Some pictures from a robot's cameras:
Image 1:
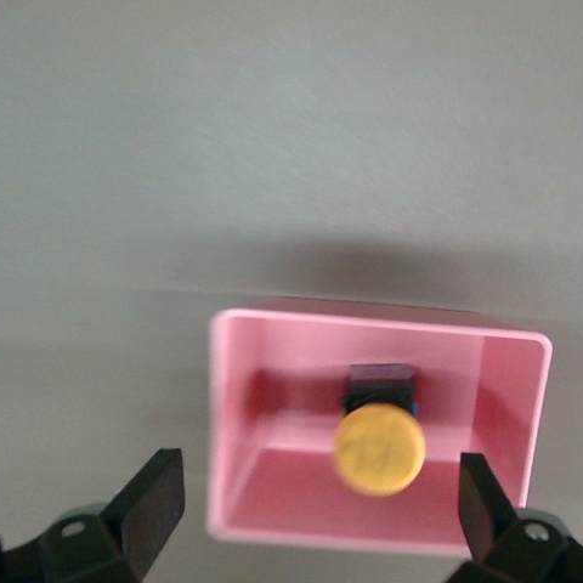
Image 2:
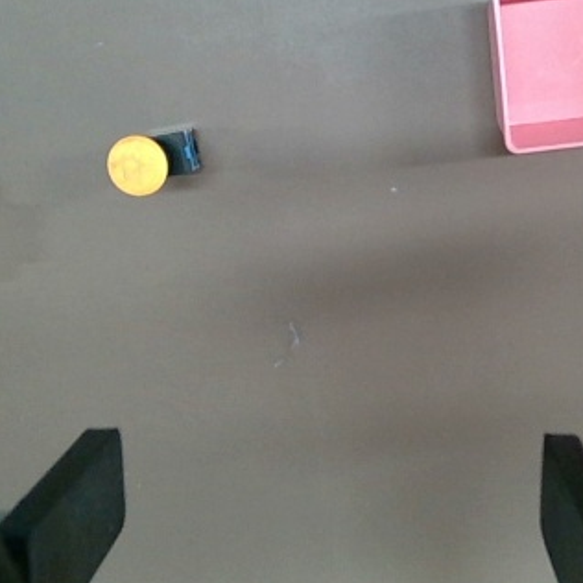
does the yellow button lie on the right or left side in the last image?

Left.

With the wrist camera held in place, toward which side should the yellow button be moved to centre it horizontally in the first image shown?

Left.

